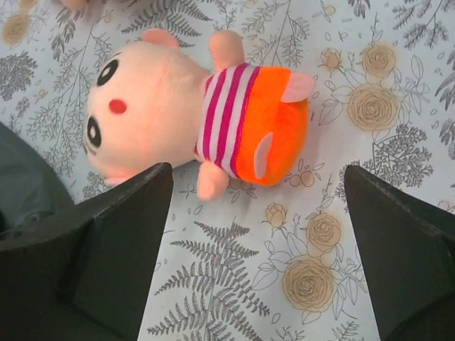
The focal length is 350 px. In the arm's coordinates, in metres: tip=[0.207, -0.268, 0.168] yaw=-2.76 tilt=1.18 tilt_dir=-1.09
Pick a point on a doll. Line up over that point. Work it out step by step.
Doll: at (237, 118)
Going straight down, the gripper lands at: (298, 203)
Error right in the picture ≈ -0.030 m
Error up in the picture ≈ 0.049 m
Picture right, in the arm's axes = (cos(yaw), sin(yaw)) = (cos(-2.76), sin(-2.76)) = (-0.928, -0.372)
Picture up, in the arm's axes = (-sin(yaw), cos(yaw)) = (0.372, -0.928)
Move = error right * picture right + error up * picture up = -0.030 * (-0.928, -0.372) + 0.049 * (0.372, -0.928) = (0.046, -0.034) m
New position = tip + move = (0.207, -0.268) + (0.046, -0.034) = (0.253, -0.302) m
Distance to move = sqrt(0.046^2 + (-0.034)^2) = 0.057 m
Lined up before the move (within 0.02 m)? 0.057 >= 0.02, so no
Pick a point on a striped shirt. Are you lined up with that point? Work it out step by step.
Striped shirt: at (227, 89)
Going straight down, the gripper lands at: (298, 203)
Error right in the picture ≈ -0.037 m
Error up in the picture ≈ 0.069 m
Picture right, in the arm's axes = (cos(yaw), sin(yaw)) = (cos(-2.76), sin(-2.76)) = (-0.928, -0.372)
Picture up, in the arm's axes = (-sin(yaw), cos(yaw)) = (0.372, -0.928)
Move = error right * picture right + error up * picture up = -0.037 * (-0.928, -0.372) + 0.069 * (0.372, -0.928) = (0.060, -0.050) m
New position = tip + move = (0.207, -0.268) + (0.060, -0.050) = (0.267, -0.318) m
Distance to move = sqrt(0.060^2 + (-0.050)^2) = 0.078 m
Lined up (within 0.02 m)? 0.078 >= 0.02, so no
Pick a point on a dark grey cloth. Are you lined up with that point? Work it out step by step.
Dark grey cloth: at (23, 190)
Going straight down, the gripper lands at: (298, 203)
Error right in the picture ≈ -0.268 m
Error up in the picture ≈ 0.014 m
Picture right, in the arm's axes = (cos(yaw), sin(yaw)) = (cos(-2.76), sin(-2.76)) = (-0.928, -0.372)
Picture up, in the arm's axes = (-sin(yaw), cos(yaw)) = (0.372, -0.928)
Move = error right * picture right + error up * picture up = -0.268 * (-0.928, -0.372) + 0.014 * (0.372, -0.928) = (0.254, 0.087) m
New position = tip + move = (0.207, -0.268) + (0.254, 0.087) = (0.461, -0.181) m
Distance to move = sqrt(0.254^2 + 0.087^2) = 0.268 m
Lined up (within 0.02 m)? 0.268 >= 0.02, so no
